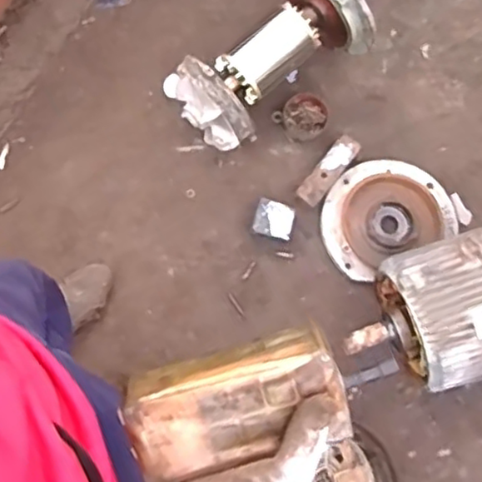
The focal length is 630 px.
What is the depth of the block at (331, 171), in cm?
143.6
